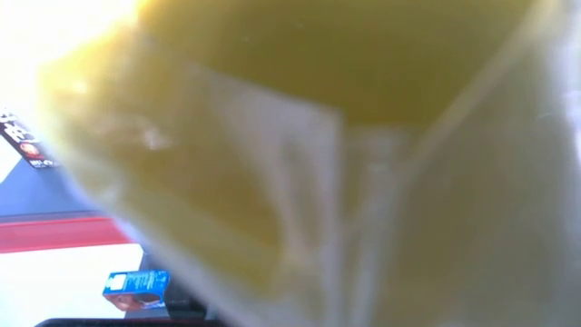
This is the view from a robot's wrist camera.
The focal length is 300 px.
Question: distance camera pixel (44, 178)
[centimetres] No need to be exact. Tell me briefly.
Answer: Depth: 39 centimeters.

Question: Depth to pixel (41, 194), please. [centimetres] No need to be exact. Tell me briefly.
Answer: 38 centimeters.

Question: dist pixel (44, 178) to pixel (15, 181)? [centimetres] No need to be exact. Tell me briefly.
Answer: The distance is about 4 centimeters.

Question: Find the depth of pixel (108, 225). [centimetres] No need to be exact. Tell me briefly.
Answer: About 36 centimeters.

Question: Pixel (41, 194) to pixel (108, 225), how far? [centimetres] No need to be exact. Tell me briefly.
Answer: The distance is about 10 centimeters.

